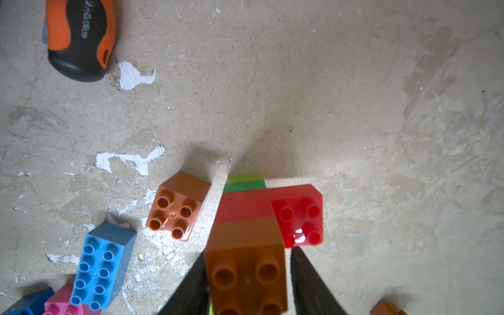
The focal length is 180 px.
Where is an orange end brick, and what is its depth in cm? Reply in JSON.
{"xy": [181, 194], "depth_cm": 12.4}
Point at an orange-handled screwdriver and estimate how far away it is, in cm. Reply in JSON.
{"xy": [81, 21], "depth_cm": 11.2}
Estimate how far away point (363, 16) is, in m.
0.145
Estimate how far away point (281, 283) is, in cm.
6.8
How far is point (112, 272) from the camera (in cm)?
15.2
